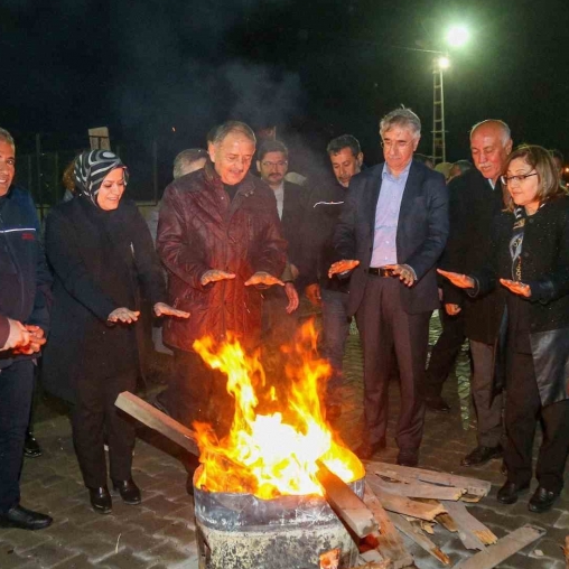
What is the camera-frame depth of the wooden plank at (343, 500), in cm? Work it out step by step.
Edges: (316, 461), (376, 531)
True span across the line of sight ≈ 43.9 cm
Apparent span = √((376 - 316)² + (531 - 461)²) = 92 px
Focal length ≈ 640 px
Distance from the camera = focal length × true span / apparent span = 640 × 43.9 / 92 = 305.4 cm
